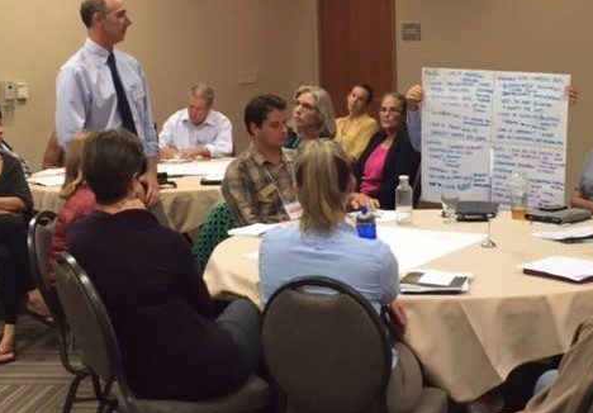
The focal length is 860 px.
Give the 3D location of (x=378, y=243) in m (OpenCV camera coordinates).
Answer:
(0.23, 0.10, 2.38)

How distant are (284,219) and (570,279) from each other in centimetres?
155

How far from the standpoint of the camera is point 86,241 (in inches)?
98.8

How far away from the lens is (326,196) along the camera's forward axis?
244cm

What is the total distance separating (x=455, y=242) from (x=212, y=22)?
5336 millimetres

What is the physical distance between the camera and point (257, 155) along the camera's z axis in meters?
3.95

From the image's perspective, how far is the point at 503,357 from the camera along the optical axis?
8.41ft

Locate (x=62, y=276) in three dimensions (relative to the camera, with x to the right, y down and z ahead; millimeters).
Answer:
(-681, 205, 2540)

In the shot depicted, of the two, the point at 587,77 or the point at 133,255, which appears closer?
the point at 133,255

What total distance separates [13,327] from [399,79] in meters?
4.51

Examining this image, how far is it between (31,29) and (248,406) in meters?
5.11

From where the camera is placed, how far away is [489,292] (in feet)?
8.49

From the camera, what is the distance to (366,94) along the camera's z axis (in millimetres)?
6047

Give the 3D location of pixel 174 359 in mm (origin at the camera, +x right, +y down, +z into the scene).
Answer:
(-347, 434, 2466)

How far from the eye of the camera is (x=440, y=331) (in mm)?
2536

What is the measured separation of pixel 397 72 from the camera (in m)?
7.92

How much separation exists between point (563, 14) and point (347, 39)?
2328mm

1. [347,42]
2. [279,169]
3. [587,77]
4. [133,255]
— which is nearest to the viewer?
[133,255]

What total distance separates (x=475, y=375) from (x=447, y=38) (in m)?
5.34

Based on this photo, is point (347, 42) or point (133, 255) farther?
point (347, 42)

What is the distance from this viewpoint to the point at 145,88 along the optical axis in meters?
4.53

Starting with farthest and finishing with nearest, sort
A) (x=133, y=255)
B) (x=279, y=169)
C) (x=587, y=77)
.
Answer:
1. (x=587, y=77)
2. (x=279, y=169)
3. (x=133, y=255)

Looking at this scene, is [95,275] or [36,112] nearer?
[95,275]
